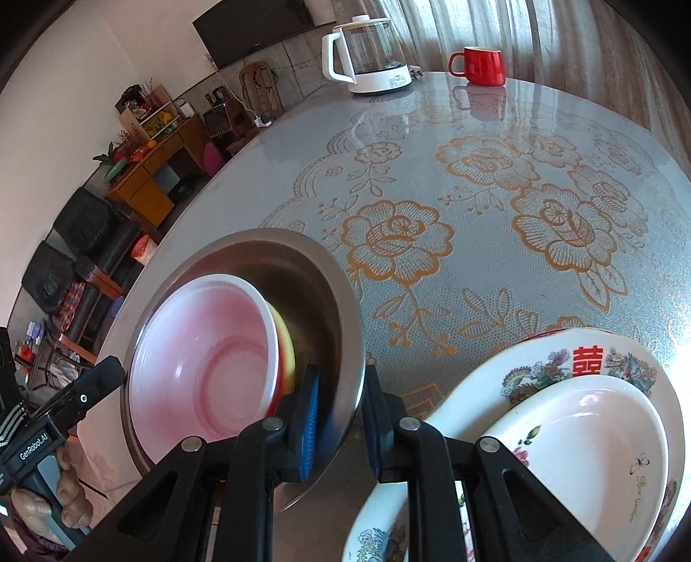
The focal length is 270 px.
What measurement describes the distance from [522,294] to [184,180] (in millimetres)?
3253

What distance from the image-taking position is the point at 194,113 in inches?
75.87

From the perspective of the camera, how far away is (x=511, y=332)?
0.451 feet

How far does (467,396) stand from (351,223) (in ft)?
0.56

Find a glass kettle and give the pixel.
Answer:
[367,52]

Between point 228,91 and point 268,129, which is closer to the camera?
point 268,129

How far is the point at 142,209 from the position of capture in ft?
6.08

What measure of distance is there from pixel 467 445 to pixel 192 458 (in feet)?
0.28

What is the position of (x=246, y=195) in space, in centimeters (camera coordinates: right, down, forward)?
(-12.0, -13.8, 30.9)

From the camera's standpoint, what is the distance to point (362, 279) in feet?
0.62

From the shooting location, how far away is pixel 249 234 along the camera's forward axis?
161mm

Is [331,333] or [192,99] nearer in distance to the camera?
[331,333]

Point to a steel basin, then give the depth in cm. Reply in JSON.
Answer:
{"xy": [340, 298], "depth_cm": 12.0}

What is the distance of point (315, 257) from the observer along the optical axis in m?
0.14

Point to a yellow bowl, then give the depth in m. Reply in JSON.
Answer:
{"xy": [285, 346], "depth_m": 0.114}

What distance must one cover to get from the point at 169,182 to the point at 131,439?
3146 mm

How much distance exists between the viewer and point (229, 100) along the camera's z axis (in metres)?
1.70

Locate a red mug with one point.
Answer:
[480,65]

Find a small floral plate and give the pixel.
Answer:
(592,450)

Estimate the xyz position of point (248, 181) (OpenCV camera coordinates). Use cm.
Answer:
(-12.8, -17.0, 33.0)

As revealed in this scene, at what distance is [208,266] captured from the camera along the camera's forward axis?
0.17 m

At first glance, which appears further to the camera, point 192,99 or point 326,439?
point 192,99

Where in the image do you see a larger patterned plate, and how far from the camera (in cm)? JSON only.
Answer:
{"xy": [536, 359], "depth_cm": 9.2}
